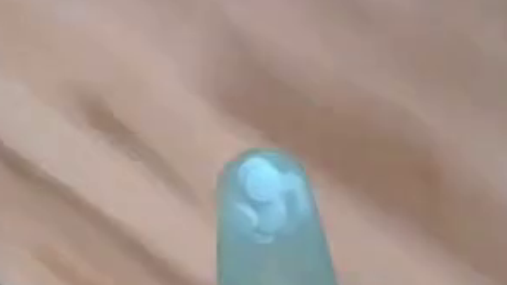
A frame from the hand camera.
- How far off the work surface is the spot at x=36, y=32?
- 0.000 metres
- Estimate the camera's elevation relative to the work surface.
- 0.261 metres
